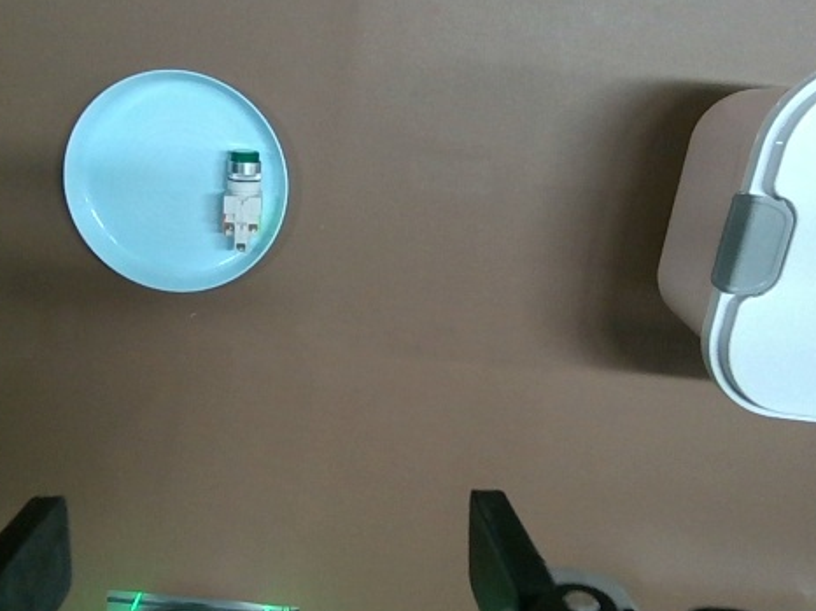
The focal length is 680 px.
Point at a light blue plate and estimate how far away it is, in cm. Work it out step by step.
Position in the image: (144, 193)
Edge pixels: (63, 182), (289, 182)
Size in pixels = 289 - 63 = 226 px
True size ≈ 18.9 cm
Depth = focal length * true size / size in pixels = 680 * 18.9 / 226 = 56.9 cm
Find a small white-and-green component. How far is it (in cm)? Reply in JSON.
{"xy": [240, 202], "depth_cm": 54.4}
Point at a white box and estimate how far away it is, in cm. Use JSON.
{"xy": [801, 263], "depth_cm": 43.2}
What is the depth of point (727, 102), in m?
0.513
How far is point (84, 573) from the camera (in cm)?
68.7
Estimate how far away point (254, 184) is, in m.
0.546
